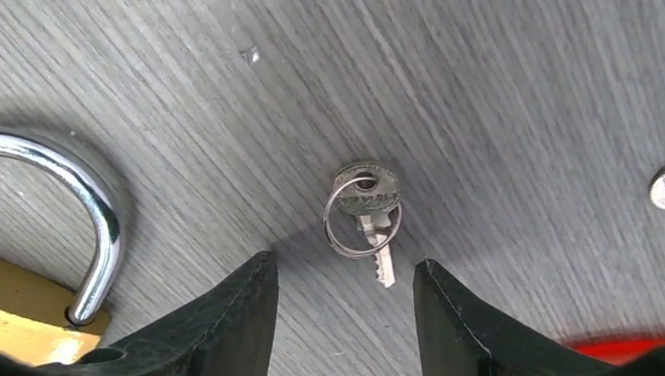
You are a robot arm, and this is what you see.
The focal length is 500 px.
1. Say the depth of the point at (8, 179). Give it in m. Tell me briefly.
Somewhere near 0.140 metres.
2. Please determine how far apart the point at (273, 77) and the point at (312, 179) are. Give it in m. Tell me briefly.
Around 0.030 metres, point to point.
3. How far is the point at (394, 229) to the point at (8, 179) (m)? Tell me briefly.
About 0.108 metres apart.
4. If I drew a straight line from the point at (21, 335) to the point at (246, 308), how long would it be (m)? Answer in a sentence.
The distance is about 0.084 metres.
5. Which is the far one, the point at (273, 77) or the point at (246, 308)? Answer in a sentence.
That's the point at (273, 77).
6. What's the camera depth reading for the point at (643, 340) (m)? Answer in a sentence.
I'd say 0.168 metres.
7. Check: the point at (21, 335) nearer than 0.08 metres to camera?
Nope
